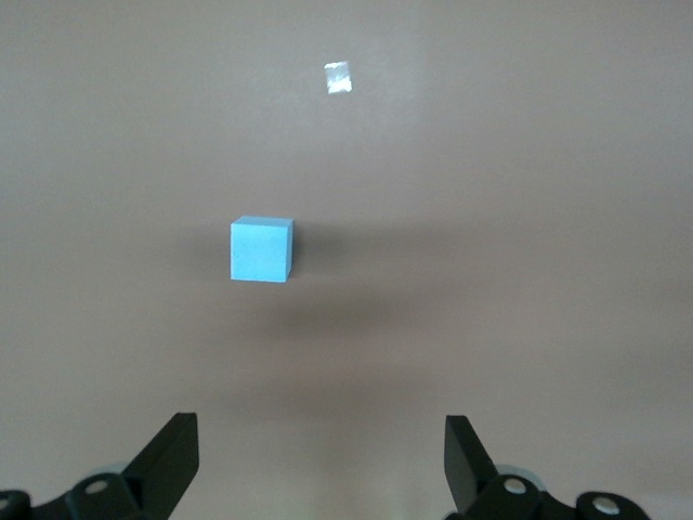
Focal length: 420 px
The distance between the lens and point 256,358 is 54.5 cm.
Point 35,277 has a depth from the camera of 50.7 cm.
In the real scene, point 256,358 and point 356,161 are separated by 27.9 cm, point to point.
